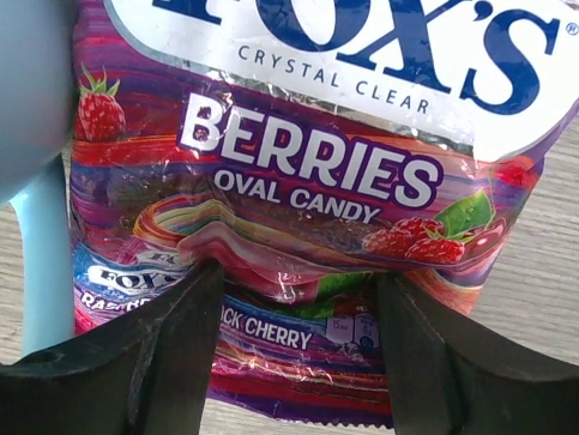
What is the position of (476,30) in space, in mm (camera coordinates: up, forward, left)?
(37, 92, -37)

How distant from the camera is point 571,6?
0.303 ft

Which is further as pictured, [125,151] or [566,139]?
[566,139]

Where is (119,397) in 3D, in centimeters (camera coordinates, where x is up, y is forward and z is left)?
(-2.8, 7.2, 2.6)

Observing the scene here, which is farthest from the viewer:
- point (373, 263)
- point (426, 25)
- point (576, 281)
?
point (576, 281)

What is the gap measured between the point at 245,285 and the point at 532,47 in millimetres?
87

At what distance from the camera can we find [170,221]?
4.53 inches

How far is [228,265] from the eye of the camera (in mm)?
123

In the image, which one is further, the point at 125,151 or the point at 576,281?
the point at 576,281

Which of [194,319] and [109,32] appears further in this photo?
[194,319]

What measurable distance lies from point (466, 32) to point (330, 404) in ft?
0.333

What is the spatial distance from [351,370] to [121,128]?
87 millimetres

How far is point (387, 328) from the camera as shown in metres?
0.124

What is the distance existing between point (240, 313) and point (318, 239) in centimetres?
3.3

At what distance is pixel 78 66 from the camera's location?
0.336ft

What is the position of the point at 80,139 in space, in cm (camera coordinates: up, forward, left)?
(1.8, 10.8, 4.7)

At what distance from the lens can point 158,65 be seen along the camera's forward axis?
0.322 feet

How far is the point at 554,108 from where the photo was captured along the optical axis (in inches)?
3.86

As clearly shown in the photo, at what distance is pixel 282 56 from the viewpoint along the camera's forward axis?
0.095 metres

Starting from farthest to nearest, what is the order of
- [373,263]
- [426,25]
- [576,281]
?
[576,281] → [373,263] → [426,25]

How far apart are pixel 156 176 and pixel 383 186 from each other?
5.1cm

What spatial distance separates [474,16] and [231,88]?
0.051 m

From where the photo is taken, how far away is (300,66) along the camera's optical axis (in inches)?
3.75
